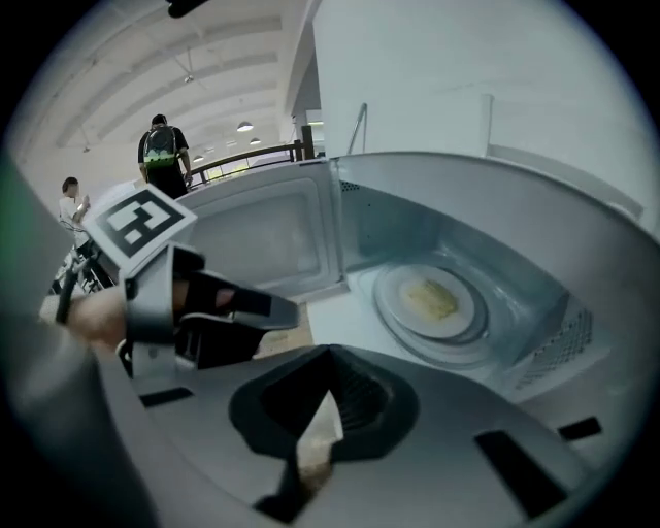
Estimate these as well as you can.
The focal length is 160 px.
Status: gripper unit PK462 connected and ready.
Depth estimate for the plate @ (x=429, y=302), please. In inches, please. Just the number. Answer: 9.3
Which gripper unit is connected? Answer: PK462
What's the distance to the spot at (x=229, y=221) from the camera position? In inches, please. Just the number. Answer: 8.4
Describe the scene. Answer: A microwave stands open with a white plate of pale yellow food on its turntable. A gripper with a black-and-white square marker is in front of it. Two people are in the background of a large white room with an arched ceiling.
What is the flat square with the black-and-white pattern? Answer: A fiducial marker
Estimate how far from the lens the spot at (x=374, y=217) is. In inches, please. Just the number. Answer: 11.2
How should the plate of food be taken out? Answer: Grip it by the rim and keep it level so the food doesn't slide off.
